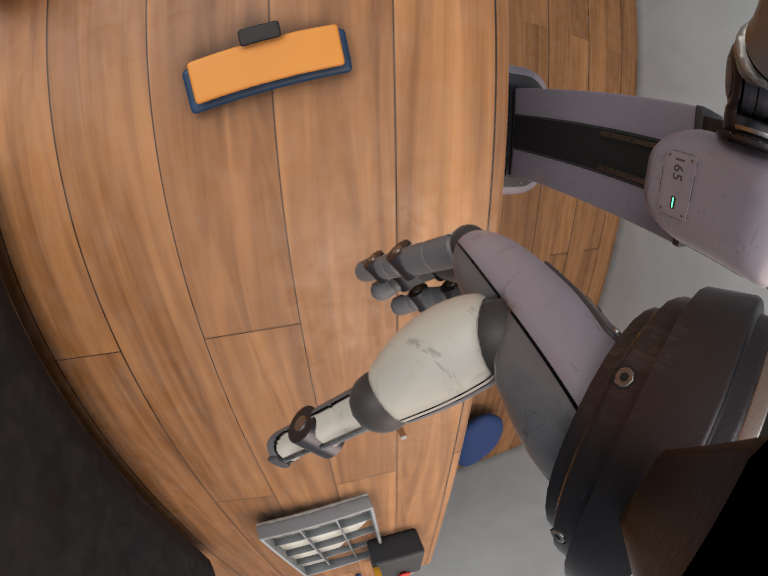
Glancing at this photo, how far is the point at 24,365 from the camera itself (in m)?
0.257

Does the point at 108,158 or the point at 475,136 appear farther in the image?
the point at 475,136

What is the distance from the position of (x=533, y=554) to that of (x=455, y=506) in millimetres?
610

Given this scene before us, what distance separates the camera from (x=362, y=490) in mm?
680

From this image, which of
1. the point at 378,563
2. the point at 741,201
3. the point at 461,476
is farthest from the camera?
the point at 461,476

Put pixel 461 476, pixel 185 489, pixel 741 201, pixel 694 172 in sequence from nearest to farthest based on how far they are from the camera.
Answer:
pixel 741 201 → pixel 694 172 → pixel 185 489 → pixel 461 476

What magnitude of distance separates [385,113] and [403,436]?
1.416 ft

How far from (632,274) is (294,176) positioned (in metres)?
1.838

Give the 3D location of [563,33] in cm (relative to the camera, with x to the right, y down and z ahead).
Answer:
(71.8, -101.8, 103.2)

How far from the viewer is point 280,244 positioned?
1.277 ft

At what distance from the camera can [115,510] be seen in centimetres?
35.1

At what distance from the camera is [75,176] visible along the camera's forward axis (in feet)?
0.896

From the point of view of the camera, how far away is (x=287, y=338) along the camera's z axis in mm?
450

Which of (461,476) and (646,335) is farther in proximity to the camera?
(461,476)

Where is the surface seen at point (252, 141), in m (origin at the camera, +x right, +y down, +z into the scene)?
(-0.136, -0.151, 0.327)

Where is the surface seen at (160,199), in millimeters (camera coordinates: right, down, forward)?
(-242, -96, 322)

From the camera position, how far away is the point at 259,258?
15.32 inches

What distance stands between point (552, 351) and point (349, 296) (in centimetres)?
39.2

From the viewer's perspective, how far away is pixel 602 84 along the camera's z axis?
1180mm

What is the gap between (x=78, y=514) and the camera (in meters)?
0.265

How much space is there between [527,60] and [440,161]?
1076 millimetres

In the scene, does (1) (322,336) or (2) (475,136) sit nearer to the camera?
(2) (475,136)

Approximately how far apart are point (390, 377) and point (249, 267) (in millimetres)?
345
